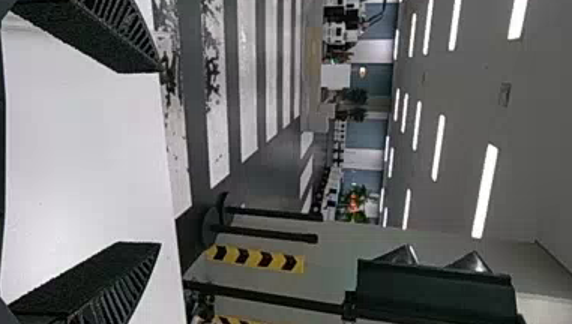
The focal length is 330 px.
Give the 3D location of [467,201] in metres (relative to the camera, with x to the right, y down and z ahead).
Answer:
(2.504, 0.550, 4.541)

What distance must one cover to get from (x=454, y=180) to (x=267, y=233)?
3923 mm

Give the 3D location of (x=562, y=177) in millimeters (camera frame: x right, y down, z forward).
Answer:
(2126, 121, 2541)

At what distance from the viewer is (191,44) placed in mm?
2169

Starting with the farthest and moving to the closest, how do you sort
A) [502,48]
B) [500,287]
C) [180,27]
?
[502,48]
[180,27]
[500,287]

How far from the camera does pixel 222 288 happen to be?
1.751 meters

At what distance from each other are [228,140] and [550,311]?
2643 millimetres

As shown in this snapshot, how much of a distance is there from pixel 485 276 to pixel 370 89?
1389.0cm

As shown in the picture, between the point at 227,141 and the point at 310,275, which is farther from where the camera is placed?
the point at 227,141

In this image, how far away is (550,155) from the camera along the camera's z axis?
2.713 meters

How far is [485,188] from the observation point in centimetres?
390.0

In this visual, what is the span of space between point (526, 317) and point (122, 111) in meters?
2.732

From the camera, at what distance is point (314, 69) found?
7.118m

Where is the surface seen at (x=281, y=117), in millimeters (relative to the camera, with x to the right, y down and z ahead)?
(-72, -678, 4976)

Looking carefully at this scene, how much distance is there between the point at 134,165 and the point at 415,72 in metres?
9.774

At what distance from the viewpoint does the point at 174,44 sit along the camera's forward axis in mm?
1967

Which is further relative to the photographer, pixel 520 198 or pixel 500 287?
pixel 520 198

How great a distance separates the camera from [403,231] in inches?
119.09

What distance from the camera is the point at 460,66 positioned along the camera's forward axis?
5.243 meters

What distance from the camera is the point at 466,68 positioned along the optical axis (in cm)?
496.3

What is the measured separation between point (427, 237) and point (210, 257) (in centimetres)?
188.5

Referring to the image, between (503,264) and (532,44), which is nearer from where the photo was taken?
(503,264)

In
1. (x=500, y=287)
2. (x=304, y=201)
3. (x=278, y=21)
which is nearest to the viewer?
(x=500, y=287)
